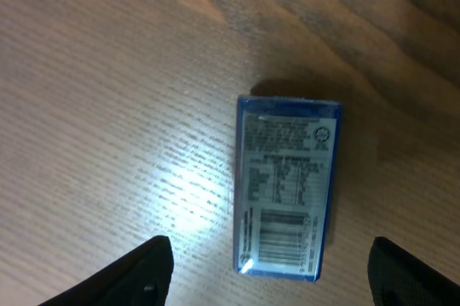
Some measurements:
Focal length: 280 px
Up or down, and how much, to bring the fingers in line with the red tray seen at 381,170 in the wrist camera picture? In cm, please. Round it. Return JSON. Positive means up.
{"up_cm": null}
